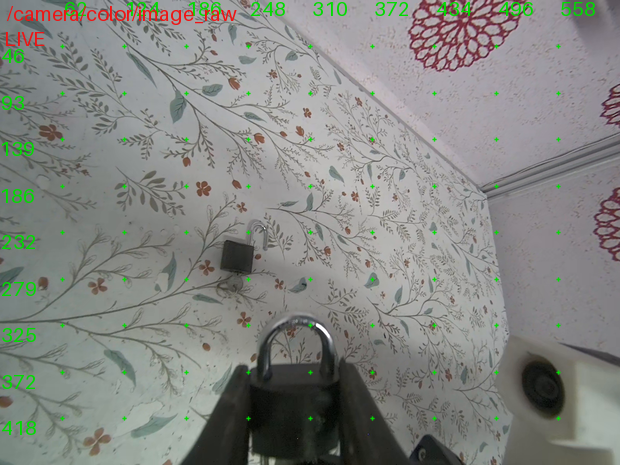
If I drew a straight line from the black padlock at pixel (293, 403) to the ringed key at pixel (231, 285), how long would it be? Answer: 7.6 inches
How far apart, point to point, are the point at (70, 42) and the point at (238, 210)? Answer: 8.4 inches
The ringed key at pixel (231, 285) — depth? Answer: 10.2 inches
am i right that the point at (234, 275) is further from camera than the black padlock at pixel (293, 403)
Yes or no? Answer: Yes
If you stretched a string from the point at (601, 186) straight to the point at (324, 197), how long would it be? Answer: 26.4 inches
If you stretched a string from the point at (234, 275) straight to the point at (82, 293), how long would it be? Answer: 4.8 inches
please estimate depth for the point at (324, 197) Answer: 14.9 inches
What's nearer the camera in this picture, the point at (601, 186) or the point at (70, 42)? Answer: The point at (70, 42)
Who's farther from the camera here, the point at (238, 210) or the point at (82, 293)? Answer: The point at (238, 210)
